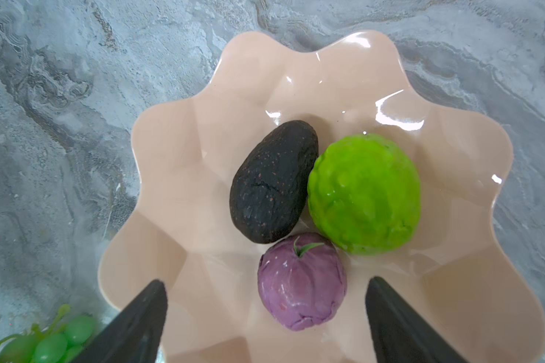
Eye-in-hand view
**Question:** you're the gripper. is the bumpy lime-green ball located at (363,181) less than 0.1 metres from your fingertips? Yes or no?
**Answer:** Yes

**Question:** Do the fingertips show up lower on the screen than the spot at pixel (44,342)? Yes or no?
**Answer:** No

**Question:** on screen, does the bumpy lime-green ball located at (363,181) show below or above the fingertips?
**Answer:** Above

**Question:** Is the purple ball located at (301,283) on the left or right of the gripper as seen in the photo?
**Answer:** Right

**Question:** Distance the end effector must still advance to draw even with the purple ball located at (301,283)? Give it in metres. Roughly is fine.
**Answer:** 0.04 metres

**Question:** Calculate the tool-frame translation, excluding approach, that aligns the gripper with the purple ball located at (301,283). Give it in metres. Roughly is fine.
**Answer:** Right: 0.02 metres, then down: 0.04 metres

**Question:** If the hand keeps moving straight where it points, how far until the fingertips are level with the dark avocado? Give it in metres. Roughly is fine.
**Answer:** 0.08 metres

